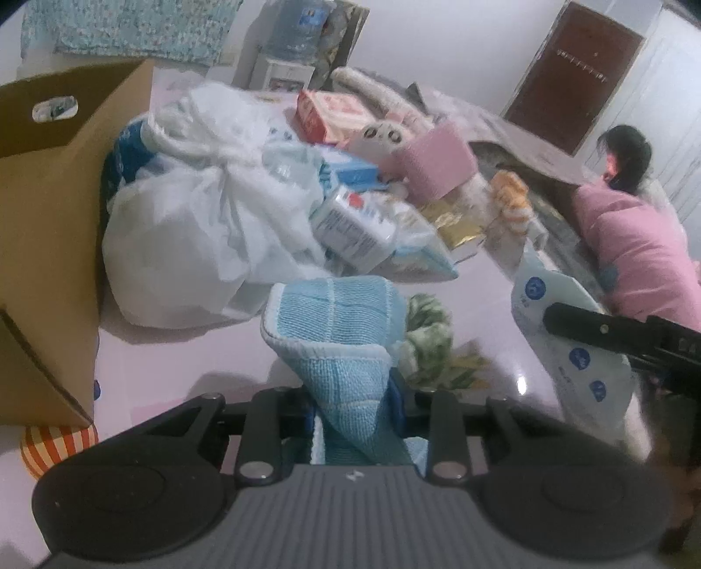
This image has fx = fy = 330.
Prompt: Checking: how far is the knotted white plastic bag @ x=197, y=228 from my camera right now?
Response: Approximately 6.7 in.

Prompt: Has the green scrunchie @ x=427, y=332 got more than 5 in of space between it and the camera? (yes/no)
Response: Yes.

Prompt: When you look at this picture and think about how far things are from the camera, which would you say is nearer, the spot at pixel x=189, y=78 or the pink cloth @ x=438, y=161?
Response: The pink cloth @ x=438, y=161.

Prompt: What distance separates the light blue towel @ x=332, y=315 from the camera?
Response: Approximately 5.1 in.

